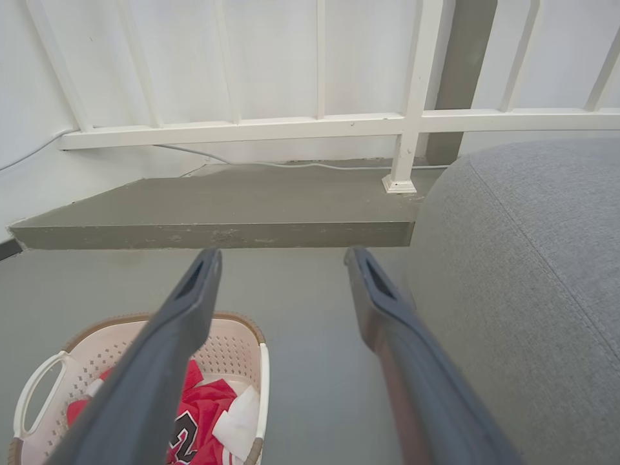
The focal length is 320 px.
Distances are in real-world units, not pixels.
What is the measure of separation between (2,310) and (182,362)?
0.871m

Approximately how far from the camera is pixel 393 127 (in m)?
0.751

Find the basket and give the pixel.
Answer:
[239, 348]

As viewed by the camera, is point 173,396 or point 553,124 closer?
point 173,396

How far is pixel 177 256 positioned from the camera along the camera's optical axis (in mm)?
755

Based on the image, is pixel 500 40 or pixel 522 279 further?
pixel 500 40

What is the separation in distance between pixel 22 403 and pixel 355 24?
102.0cm

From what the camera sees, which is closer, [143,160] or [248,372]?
[248,372]

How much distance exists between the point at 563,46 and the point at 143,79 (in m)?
0.937

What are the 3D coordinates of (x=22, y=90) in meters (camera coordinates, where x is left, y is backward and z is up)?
(0.668, -0.640, 0.333)

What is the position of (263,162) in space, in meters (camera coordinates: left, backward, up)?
(0.150, -1.017, 0.228)

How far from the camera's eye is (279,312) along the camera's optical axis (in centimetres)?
62.6

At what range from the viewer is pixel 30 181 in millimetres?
730

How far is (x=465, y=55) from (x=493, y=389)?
33.71 inches

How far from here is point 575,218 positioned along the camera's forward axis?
0.981 ft

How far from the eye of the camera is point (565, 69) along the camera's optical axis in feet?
2.486

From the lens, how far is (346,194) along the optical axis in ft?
2.743

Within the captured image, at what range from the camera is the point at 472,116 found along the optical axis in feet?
2.430
